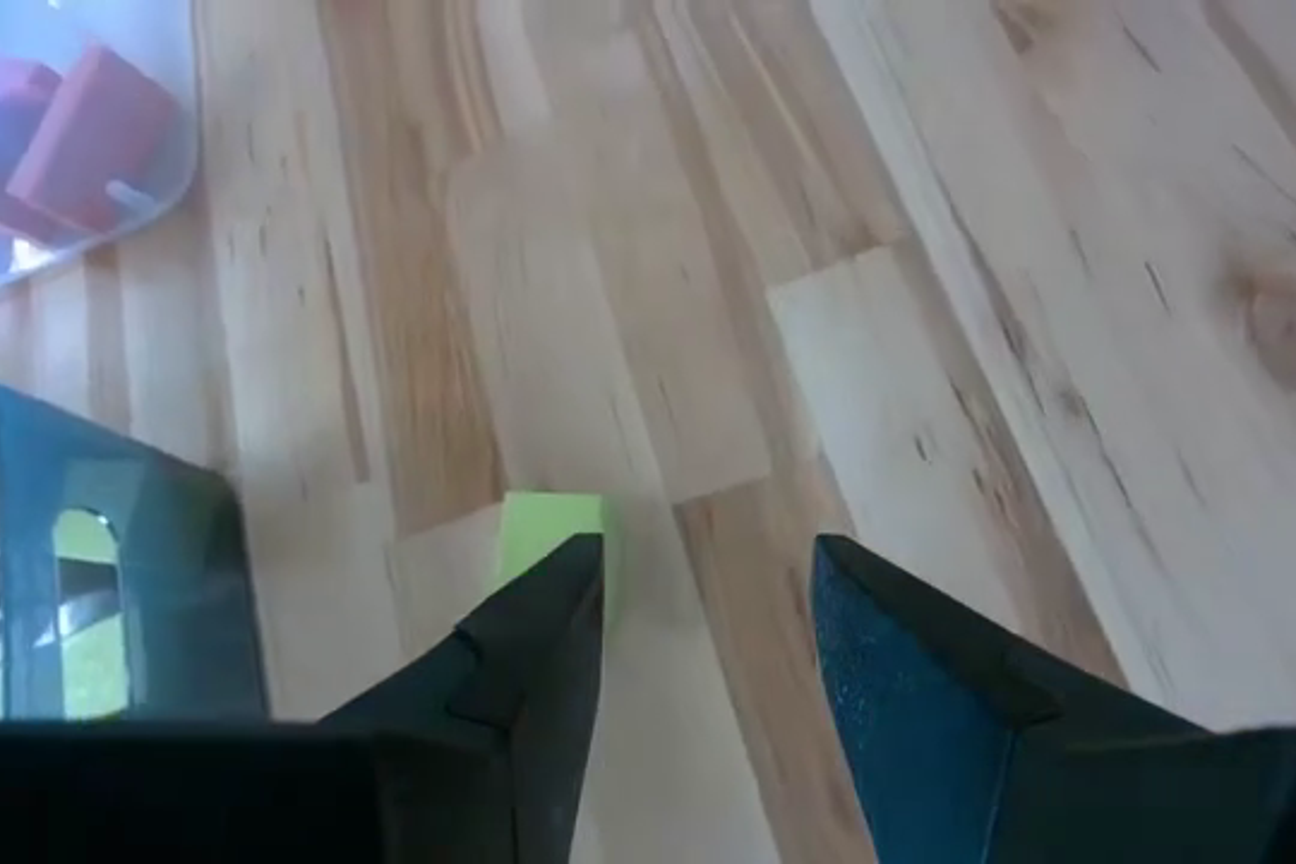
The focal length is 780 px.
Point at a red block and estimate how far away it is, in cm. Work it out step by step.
Position in the image: (111, 111)
Edges: (53, 217), (136, 68)
Apparent size = √((136 − 53)² + (217 − 68)²) = 171 px
Physical size ≈ 6.3 cm
Depth = focal length × physical size / apparent size = 780 × 6.3 / 171 = 28.7 cm
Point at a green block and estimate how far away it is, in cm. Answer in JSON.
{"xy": [543, 517], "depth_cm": 20.5}
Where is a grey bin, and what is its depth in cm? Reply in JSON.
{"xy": [181, 632], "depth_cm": 21.3}
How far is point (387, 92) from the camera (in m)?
0.283
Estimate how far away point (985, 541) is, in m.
0.190
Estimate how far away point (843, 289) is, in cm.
21.6
